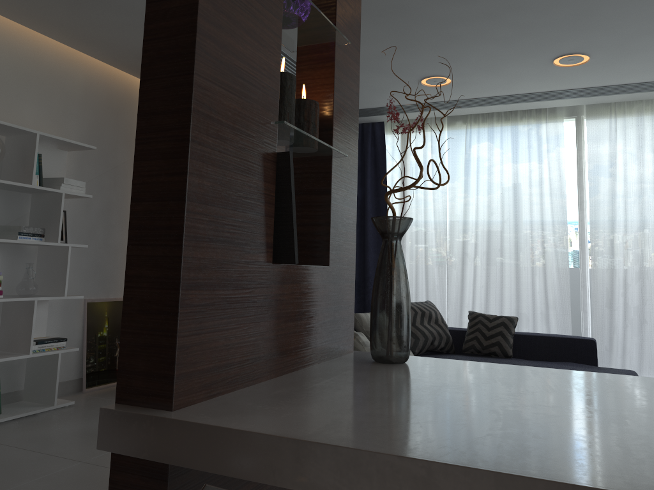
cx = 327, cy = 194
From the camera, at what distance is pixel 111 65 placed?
4.52 meters

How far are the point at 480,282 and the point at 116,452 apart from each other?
16.5ft

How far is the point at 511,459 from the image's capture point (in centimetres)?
64

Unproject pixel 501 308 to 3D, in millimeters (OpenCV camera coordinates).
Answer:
(1645, 1073, 5313)

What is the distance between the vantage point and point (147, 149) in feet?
2.94

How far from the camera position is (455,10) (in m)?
3.41

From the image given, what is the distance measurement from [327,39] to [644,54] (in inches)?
137

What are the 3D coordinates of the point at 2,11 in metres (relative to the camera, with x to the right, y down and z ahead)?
(-2.07, -1.17, 3.61)

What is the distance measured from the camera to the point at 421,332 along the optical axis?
4.54 m

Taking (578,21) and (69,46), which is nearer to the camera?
(578,21)

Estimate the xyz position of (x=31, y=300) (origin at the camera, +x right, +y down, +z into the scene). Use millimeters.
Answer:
(-1902, 684, 3632)

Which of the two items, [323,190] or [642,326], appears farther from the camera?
[642,326]

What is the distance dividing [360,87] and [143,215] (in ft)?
13.6

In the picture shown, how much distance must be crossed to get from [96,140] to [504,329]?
3627 mm

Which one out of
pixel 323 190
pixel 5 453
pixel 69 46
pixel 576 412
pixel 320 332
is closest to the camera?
pixel 576 412

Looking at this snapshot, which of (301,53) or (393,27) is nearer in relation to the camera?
(301,53)

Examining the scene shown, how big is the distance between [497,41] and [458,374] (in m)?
3.13

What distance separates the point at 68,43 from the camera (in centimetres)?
409

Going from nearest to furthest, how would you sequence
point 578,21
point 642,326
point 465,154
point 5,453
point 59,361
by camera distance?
point 5,453
point 578,21
point 59,361
point 642,326
point 465,154

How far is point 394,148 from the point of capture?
19.6 feet

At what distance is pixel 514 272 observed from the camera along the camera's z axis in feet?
17.4

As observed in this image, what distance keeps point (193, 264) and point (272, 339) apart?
293mm

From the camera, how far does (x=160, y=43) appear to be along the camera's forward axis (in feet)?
3.01
